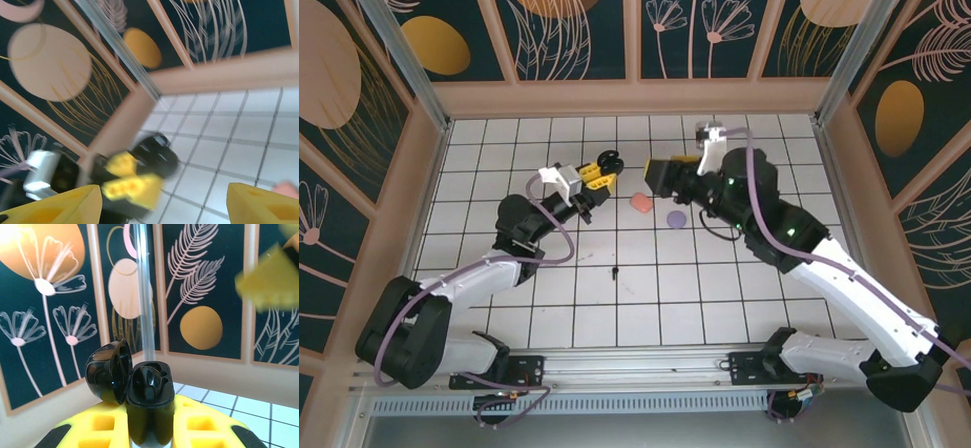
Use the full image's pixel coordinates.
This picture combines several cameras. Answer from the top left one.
Find: distance between gripper tips and the blurred case at (154, 157).

0.108 m.

